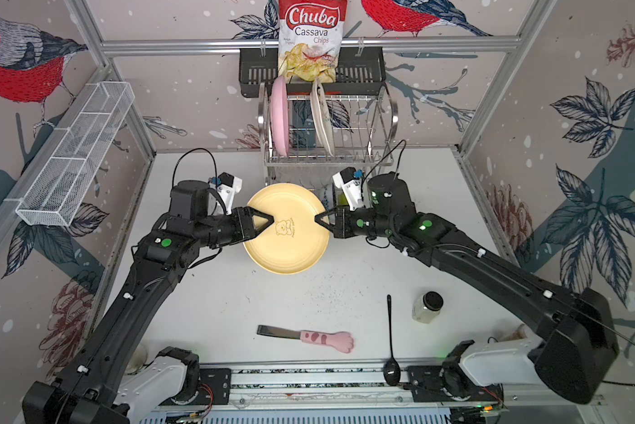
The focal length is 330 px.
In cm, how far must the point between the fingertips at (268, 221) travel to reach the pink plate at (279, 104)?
25.9
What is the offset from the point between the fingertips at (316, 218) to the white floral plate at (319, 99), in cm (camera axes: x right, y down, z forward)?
1.7, -30.0, 9.8
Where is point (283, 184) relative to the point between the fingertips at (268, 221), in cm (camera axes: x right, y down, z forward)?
3.4, -8.3, 1.9
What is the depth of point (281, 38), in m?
0.88
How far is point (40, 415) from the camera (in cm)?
37.2
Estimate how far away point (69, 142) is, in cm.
78.4
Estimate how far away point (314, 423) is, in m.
0.70
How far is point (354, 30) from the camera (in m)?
0.95
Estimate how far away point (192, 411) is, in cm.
71.9
